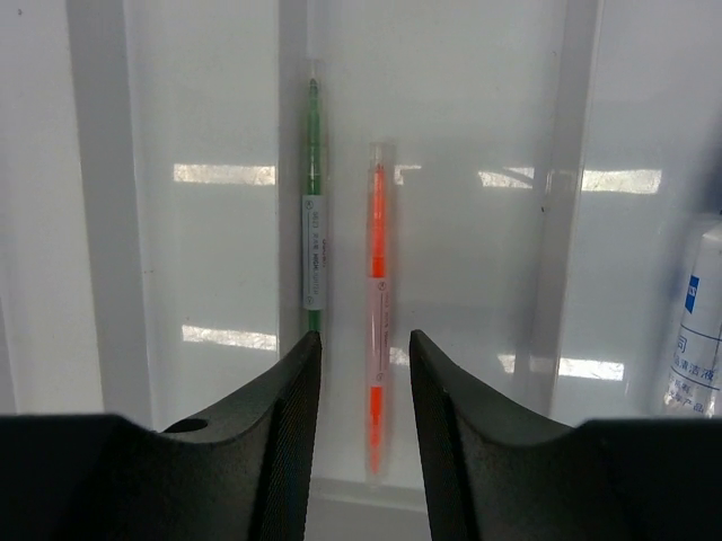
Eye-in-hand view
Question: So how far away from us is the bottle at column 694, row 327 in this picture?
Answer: 167 millimeters

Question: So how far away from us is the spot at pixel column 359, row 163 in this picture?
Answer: 180 millimeters

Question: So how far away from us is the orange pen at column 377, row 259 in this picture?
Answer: 186 millimeters

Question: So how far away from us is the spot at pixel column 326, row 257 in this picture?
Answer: 190 millimeters

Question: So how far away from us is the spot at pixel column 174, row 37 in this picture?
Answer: 180 millimeters

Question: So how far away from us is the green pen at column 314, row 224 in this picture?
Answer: 184 millimeters

